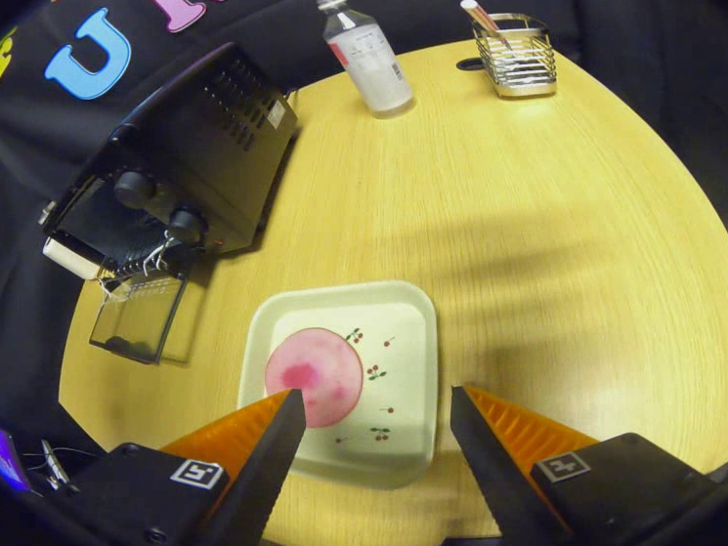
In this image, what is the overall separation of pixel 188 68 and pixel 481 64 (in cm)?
39.1

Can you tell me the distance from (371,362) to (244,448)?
0.141 m

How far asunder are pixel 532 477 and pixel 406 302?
6.83 inches

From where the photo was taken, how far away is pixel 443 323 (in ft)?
0.701

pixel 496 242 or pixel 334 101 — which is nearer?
pixel 496 242

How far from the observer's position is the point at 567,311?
0.178m

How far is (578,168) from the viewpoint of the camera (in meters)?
0.217

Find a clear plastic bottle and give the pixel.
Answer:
(368, 58)

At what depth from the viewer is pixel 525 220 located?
220 mm

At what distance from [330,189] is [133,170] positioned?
0.204 metres

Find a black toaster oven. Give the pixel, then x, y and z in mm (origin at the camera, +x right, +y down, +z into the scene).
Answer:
[188,157], at (-157, -116, 237)

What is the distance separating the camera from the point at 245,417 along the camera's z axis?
113 mm

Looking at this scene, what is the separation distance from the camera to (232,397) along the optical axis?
0.261 m

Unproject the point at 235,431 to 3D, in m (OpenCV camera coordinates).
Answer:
(-0.049, 0.069, 0.101)

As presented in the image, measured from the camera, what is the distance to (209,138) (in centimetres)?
26.0

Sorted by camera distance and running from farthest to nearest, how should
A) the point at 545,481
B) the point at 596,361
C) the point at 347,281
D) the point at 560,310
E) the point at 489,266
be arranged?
the point at 347,281 → the point at 489,266 → the point at 560,310 → the point at 596,361 → the point at 545,481

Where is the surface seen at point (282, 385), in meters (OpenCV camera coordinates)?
(-0.065, 0.103, 0.236)

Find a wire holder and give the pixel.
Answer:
(517, 55)

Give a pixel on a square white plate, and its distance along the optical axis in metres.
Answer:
(403, 314), 0.228 metres

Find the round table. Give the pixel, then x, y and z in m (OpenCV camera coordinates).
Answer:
(569, 227), at (0.152, -0.039, 0.201)

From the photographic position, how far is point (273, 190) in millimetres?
380

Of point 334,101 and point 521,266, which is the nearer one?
point 521,266
